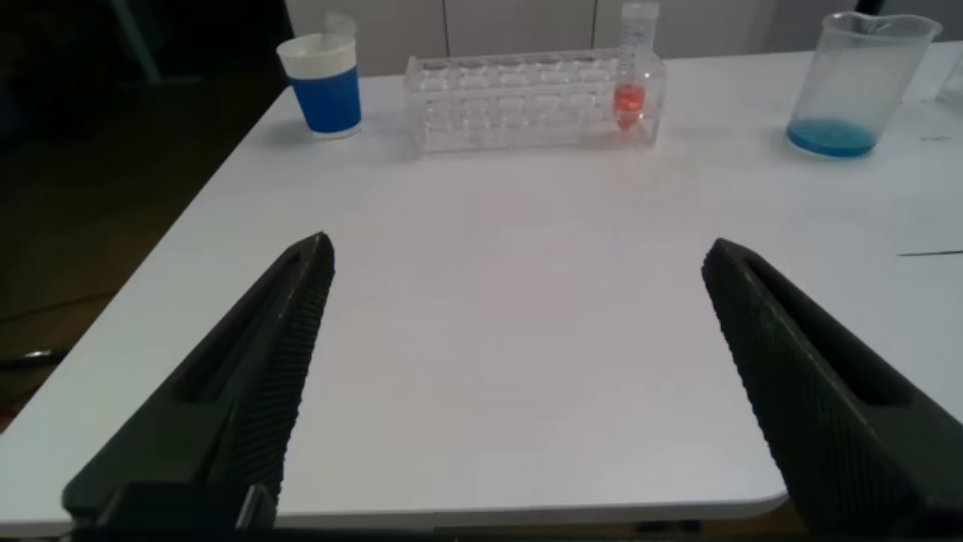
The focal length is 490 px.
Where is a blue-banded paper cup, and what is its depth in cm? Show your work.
Position in the image: (319, 59)
Opposite edges: (315, 36), (323, 138)
Apparent size = sqrt((323 - 315)^2 + (138 - 36)^2) = 102 px
Real size: about 10.6 cm
Depth = focal length * real size / apparent size = 490 * 10.6 / 102 = 50.9 cm
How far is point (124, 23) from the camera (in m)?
2.920
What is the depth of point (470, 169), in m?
0.455
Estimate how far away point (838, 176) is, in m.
0.409
